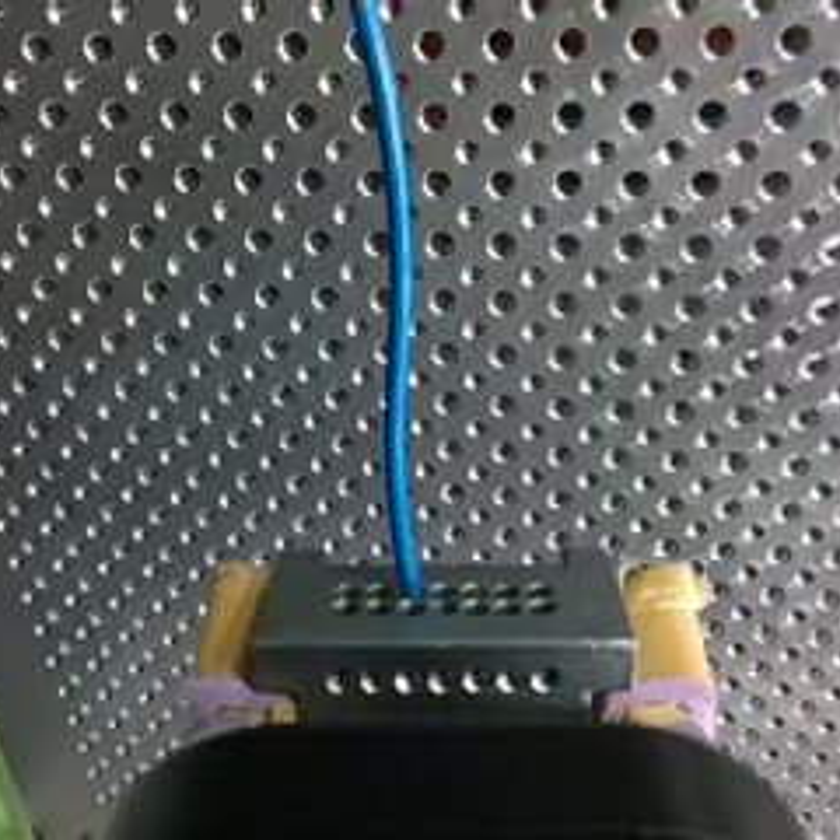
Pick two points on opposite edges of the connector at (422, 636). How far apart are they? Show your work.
Real span ≈ 4.0 cm
Edges: (253, 639), (627, 634)
Apparent span = √((627 - 253)² + (639 - 634)²) = 374 px
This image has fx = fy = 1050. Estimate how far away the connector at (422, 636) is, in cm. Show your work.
Distance from the camera = focal length · real span / apparent span = 1050 · 4.0 / 374 = 11.2 cm
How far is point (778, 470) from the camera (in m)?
0.367
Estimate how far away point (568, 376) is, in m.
0.358
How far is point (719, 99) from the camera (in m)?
0.298
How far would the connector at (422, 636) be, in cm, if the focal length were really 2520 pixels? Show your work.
Distance from the camera = focal length · real span / apparent span = 2520 · 4.0 / 374 = 27.0 cm
